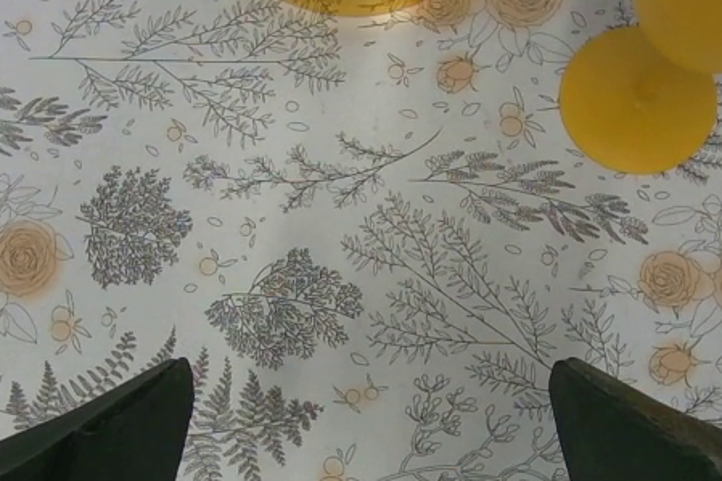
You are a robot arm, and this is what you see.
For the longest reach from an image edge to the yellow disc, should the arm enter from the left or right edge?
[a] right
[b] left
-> b
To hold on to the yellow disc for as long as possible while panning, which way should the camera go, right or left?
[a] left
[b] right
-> b
